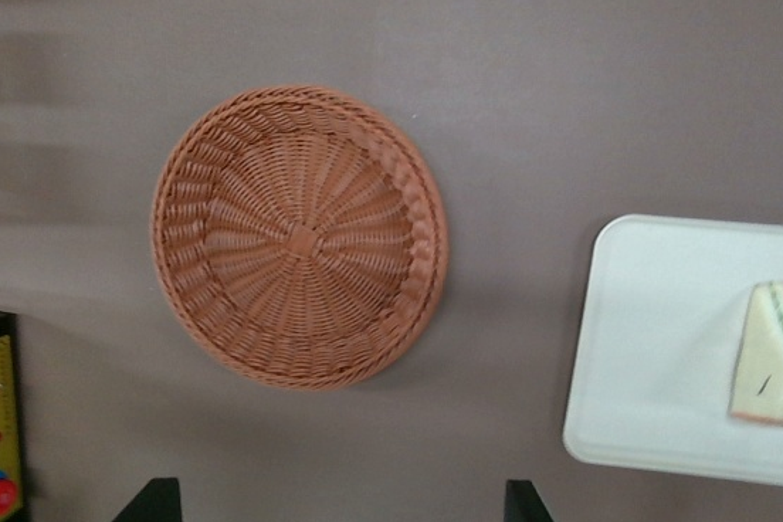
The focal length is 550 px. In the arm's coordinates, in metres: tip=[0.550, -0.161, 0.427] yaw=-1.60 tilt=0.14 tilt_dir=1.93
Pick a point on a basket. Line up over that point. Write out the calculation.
Basket: pixel (301, 231)
Going straight down, the gripper lands at: (424, 280)
Error right in the picture: about -0.129 m
Error up in the picture: about 0.043 m
Picture right, in the arm's axes = (cos(yaw), sin(yaw)) = (cos(-1.60), sin(-1.60)) = (-0.029, -1.000)
Picture up, in the arm's axes = (-sin(yaw), cos(yaw)) = (1.000, -0.029)
Move = error right * picture right + error up * picture up = -0.129 * (-0.029, -1.000) + 0.043 * (1.000, -0.029) = (0.047, 0.128) m
New position = tip + move = (0.550, -0.161) + (0.047, 0.128) = (0.597, -0.033) m
Length of the move = sqrt(0.047^2 + 0.128^2) = 0.136 m
Lined up to begin with (within 0.02 m)? 0.136 >= 0.02, so no
